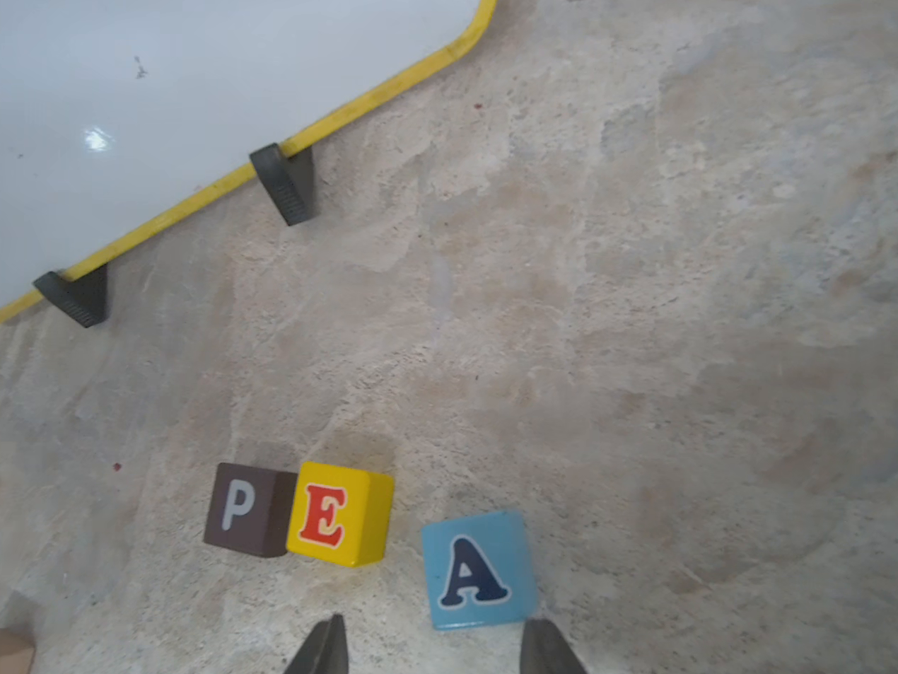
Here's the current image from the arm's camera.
Question: Suppose a tracker confused the two and placed the block @ (479, 576) at the yellow cube @ (343, 499)'s location. In the image, is its error toward the right or left?
Answer: left

Question: If this photo were turned upside down, would the yellow cube @ (343, 499) show up to the right or left of the block @ (479, 576)?
Answer: right

